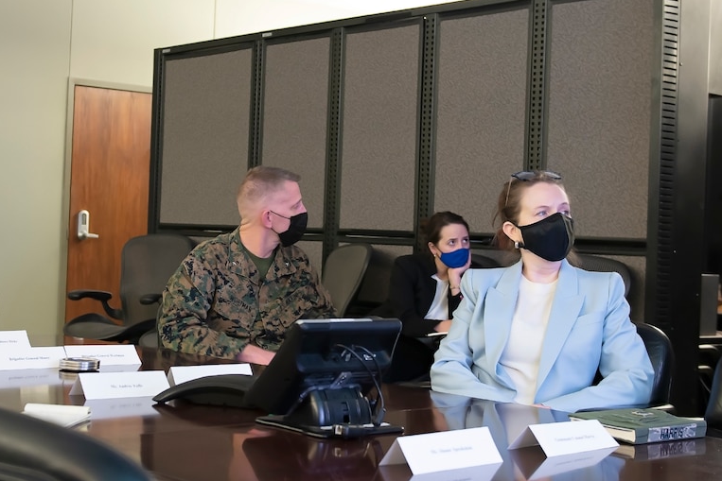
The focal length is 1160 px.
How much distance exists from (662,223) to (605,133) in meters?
0.44

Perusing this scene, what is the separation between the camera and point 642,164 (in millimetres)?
4418

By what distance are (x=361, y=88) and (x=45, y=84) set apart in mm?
3082

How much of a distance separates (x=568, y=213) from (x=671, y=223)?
1.65 m

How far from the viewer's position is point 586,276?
108 inches

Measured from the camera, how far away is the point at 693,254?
4.42 meters

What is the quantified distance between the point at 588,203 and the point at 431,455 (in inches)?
118

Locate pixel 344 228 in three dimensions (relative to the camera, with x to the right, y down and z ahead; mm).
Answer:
(-82, -61, 5700)

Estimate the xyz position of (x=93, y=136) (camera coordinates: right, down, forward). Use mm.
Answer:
(-1887, -733, 8046)

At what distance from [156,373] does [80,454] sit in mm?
1595

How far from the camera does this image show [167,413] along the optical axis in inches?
86.5

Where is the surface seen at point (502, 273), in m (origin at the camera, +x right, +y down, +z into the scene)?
(0.34, 0.08, 2.84)

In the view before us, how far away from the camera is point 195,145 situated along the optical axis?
6609 mm

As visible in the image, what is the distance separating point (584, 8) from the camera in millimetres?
4602

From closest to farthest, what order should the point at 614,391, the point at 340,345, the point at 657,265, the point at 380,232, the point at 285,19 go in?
1. the point at 340,345
2. the point at 614,391
3. the point at 657,265
4. the point at 380,232
5. the point at 285,19

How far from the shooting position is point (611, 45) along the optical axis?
178 inches

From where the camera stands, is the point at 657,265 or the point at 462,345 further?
the point at 657,265

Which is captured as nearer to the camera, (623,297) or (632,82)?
(623,297)

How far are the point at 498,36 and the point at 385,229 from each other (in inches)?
42.5

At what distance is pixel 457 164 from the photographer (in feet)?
16.9

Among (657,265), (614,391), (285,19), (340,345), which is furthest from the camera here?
(285,19)

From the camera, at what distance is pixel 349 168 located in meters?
5.67
